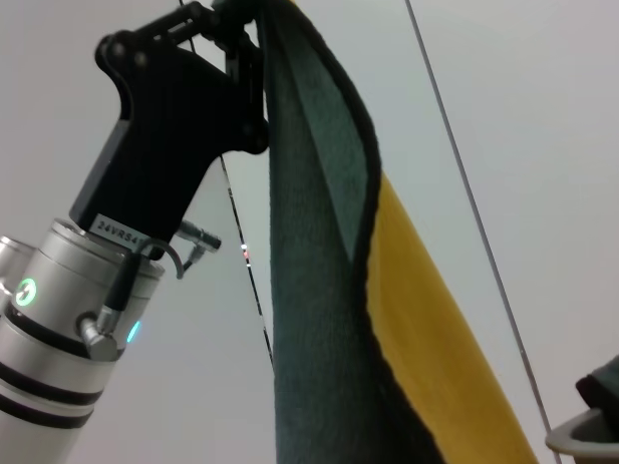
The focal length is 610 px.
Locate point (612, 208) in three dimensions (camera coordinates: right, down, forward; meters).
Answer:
(0.258, -0.020, 0.519)

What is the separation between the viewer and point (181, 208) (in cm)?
28.6

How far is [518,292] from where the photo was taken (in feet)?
1.954

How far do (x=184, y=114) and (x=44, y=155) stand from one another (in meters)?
0.565

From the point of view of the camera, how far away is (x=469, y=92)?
586 millimetres

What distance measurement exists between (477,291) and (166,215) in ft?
1.363

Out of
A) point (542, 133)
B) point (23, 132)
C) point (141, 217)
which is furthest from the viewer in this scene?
point (23, 132)

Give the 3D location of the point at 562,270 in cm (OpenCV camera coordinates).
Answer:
(23.4, 3.5, 56.3)

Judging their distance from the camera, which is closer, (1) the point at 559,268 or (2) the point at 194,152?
(2) the point at 194,152

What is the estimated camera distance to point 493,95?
57.7 cm

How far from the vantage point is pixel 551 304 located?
574mm

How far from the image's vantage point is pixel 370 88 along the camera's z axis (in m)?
0.662

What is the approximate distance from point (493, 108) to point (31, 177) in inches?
21.56

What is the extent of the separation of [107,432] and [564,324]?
521 millimetres

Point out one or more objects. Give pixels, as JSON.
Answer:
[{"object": "towel", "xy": [322, 292]}]

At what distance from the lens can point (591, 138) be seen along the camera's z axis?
524mm

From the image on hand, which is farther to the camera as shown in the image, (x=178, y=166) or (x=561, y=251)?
(x=561, y=251)

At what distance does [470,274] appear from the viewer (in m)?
0.621
